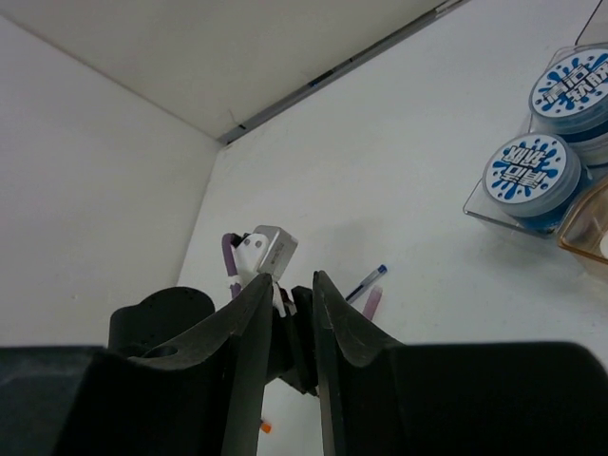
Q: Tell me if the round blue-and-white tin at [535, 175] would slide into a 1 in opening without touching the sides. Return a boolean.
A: false
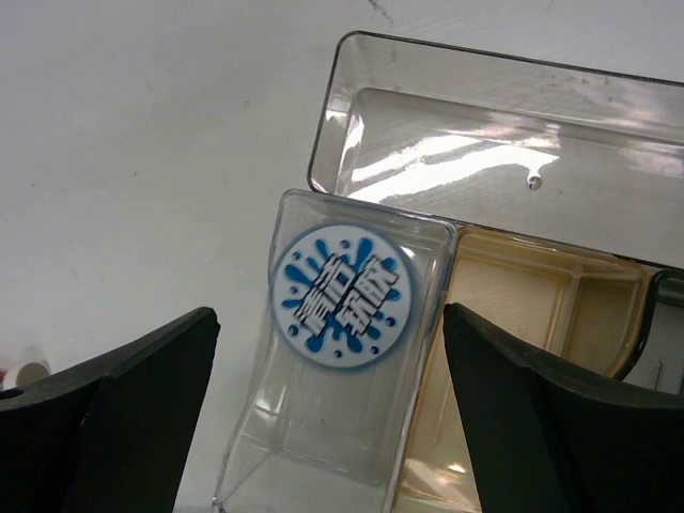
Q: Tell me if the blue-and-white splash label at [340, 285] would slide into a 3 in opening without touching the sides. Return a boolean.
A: true
